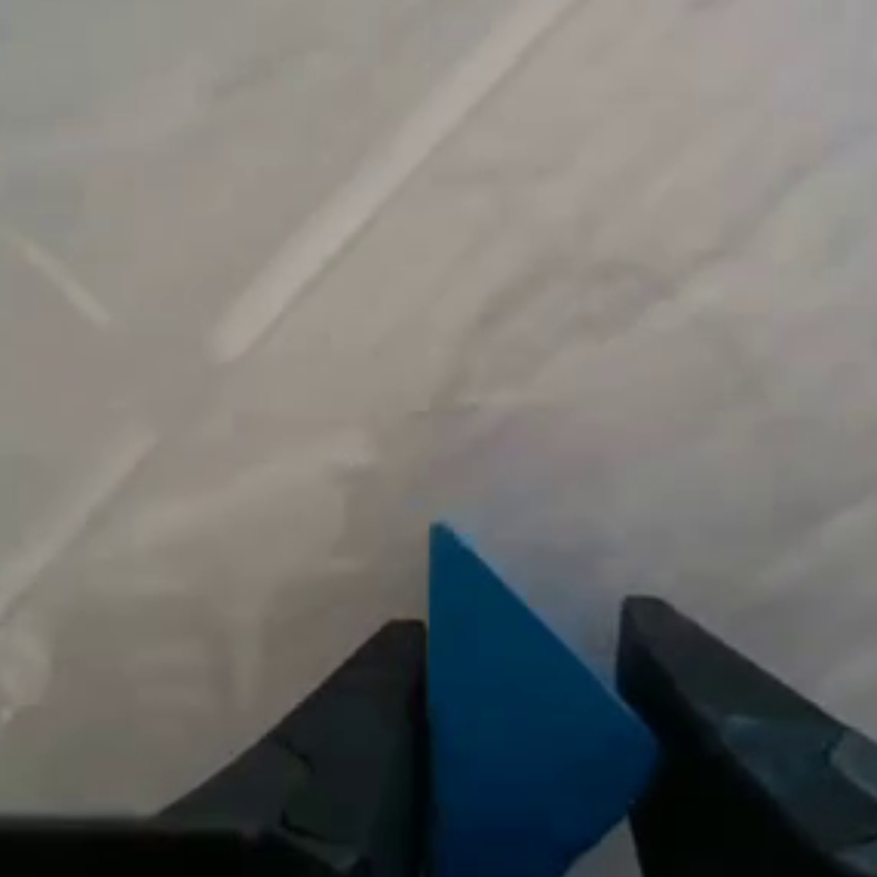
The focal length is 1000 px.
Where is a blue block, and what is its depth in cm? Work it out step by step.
Pixel: (541, 746)
Edge pixels: (432, 761), (652, 766)
Size in pixels = √((652 − 432)² + (766 − 761)²) = 220 px
True size ≈ 1.8 cm
Depth = focal length × true size ÷ size in pixels = 1000 × 1.8 ÷ 220 = 8.2 cm
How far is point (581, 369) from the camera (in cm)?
11.2
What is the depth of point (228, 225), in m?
0.12
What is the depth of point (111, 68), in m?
0.12
